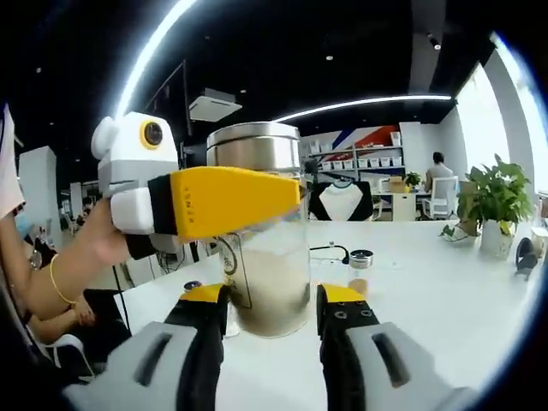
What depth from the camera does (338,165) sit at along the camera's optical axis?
4.901m

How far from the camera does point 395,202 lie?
227.0 centimetres

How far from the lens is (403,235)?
27.24 inches

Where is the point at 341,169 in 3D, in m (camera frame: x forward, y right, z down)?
(4.859, 2.003, -0.997)

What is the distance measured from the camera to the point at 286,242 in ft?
0.267

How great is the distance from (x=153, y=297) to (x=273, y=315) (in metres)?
0.519

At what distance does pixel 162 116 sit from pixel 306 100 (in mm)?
3638

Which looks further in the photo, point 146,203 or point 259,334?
point 259,334

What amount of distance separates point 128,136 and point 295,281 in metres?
0.154

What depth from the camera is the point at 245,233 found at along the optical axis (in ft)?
0.258

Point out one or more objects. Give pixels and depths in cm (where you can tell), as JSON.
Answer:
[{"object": "bottle", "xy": [271, 256], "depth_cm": 8.0}, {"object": "tabletop", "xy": [445, 282]}]

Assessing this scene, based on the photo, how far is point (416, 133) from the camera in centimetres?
337.4

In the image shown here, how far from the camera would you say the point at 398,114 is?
3.595 metres

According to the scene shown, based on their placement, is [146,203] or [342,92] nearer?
[146,203]

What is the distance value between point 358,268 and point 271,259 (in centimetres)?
32.6

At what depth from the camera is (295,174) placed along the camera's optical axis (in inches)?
3.06

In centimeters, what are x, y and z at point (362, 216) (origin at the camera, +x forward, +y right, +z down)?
(110.3, 61.2, 7.8)

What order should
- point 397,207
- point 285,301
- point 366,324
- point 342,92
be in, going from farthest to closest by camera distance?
point 342,92
point 397,207
point 285,301
point 366,324
